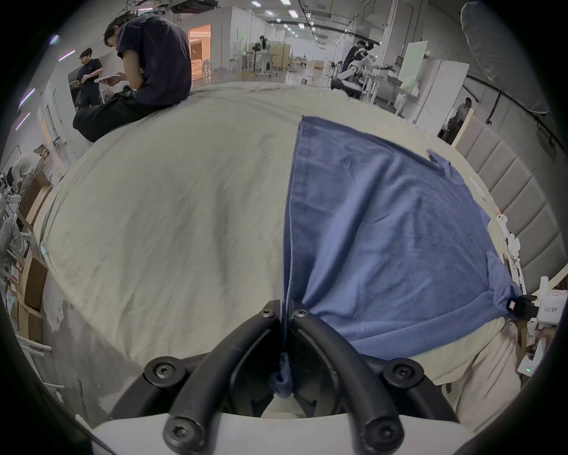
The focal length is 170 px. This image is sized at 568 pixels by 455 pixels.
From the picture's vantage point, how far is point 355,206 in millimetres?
212

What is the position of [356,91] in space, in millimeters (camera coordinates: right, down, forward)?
(1546, -2953, 2623)

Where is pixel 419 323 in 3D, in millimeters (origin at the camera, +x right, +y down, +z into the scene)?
(150, 106, 127)

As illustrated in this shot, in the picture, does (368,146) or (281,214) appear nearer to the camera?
(281,214)

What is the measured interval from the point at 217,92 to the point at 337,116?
0.528m

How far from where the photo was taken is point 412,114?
2.360 m

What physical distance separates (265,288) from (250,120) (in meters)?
0.373

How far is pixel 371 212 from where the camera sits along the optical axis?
0.703 feet

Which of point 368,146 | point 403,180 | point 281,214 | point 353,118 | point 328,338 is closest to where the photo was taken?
point 328,338

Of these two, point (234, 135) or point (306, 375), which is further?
point (234, 135)

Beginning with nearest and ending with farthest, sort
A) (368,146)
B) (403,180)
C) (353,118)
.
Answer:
(403,180), (368,146), (353,118)

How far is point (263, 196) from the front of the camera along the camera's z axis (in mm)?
206

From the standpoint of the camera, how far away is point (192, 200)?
191mm

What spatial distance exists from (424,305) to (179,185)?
0.357m

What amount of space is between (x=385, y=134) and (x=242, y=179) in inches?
19.90

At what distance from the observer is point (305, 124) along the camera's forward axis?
0.341 meters

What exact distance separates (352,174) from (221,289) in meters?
0.252

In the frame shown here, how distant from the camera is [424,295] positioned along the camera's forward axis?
15.0cm

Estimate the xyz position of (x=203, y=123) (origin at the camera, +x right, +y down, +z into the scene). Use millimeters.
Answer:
(-195, -251, 326)

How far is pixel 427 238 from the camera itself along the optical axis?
0.672 feet

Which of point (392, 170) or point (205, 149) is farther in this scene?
point (392, 170)

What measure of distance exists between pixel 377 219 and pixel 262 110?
407 millimetres

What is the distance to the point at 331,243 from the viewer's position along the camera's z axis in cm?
17.5
